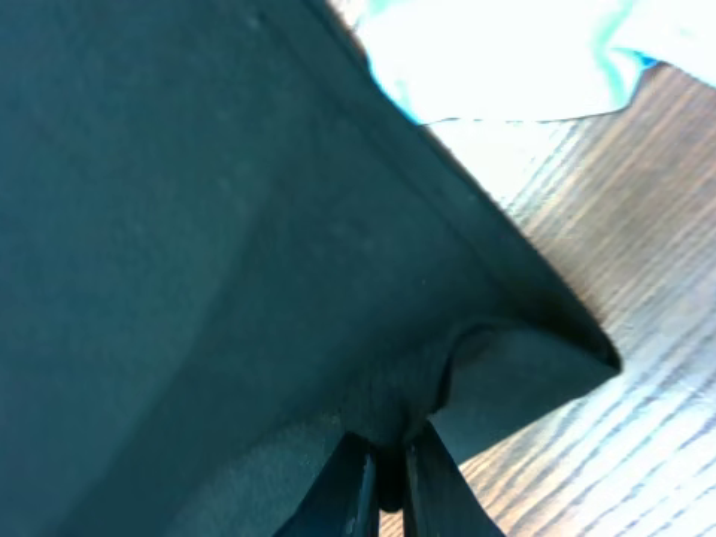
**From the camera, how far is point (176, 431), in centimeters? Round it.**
27 cm.

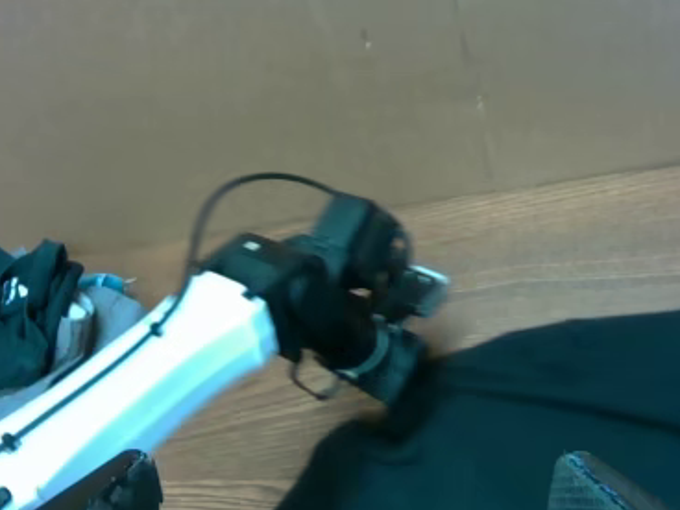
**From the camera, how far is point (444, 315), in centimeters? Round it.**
67 cm.

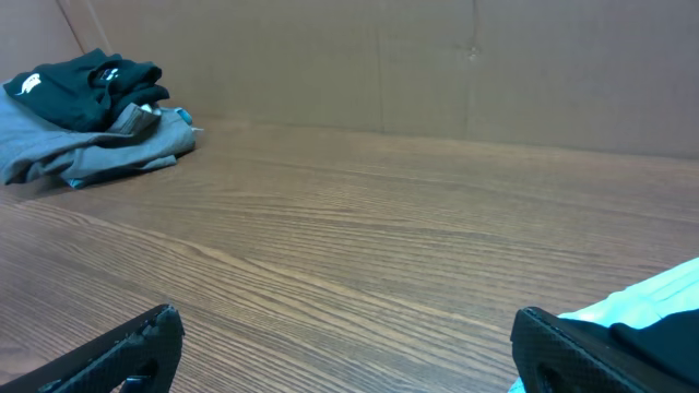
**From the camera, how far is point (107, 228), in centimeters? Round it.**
45 cm.

